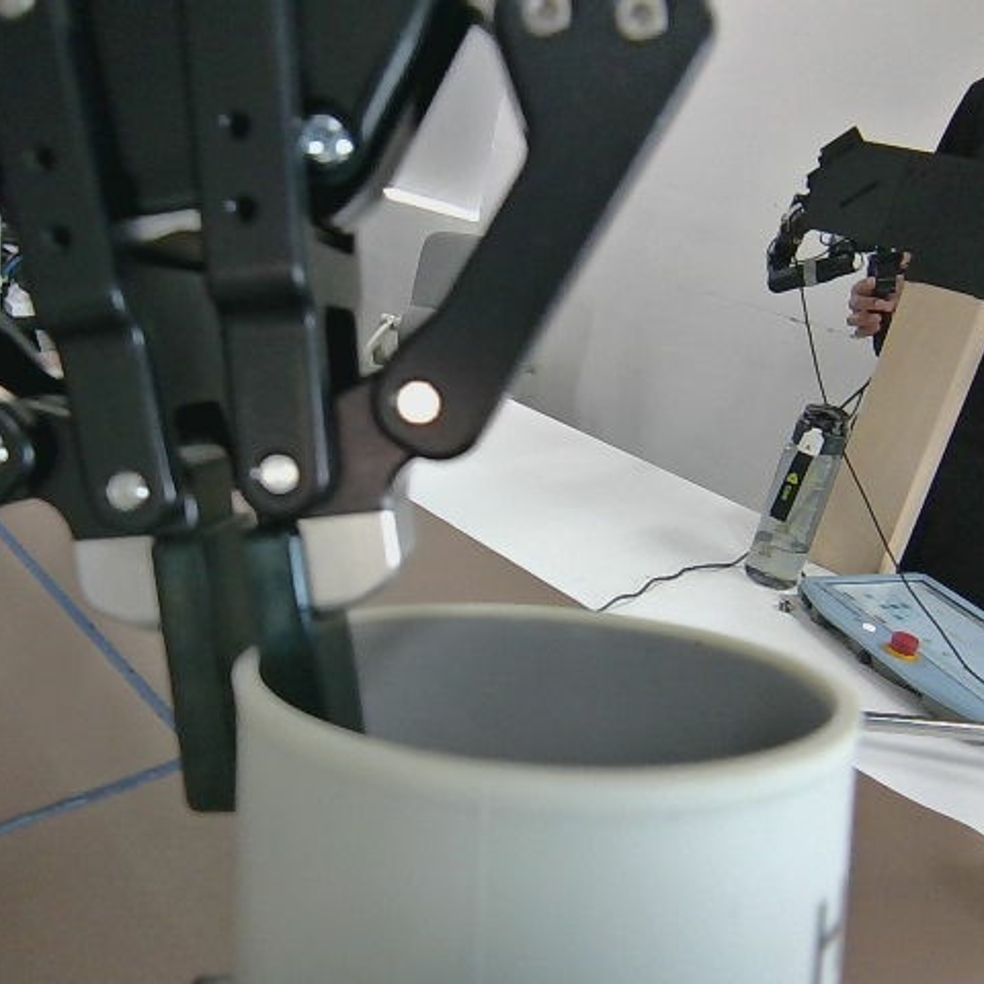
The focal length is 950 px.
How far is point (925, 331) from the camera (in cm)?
118.5
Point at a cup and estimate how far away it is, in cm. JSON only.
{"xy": [583, 798], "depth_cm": 10.1}
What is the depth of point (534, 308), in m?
0.115
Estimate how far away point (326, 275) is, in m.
0.123
